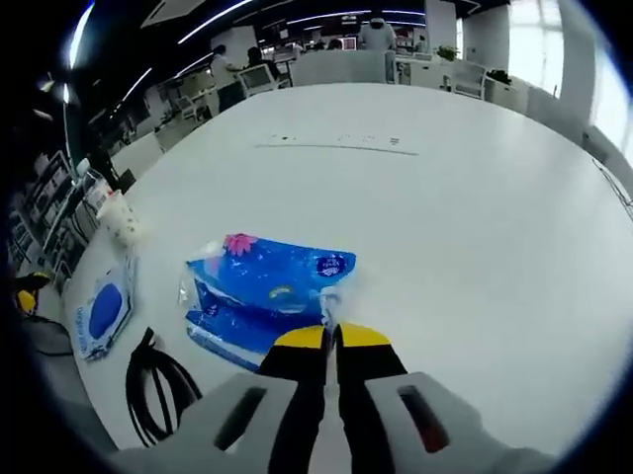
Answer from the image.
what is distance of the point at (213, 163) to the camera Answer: Roughly 36.2 centimeters.
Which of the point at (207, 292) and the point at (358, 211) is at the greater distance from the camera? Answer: The point at (358, 211).
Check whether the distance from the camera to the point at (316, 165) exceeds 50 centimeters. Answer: Nope.
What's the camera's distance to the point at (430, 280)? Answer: Roughly 15.4 centimeters.
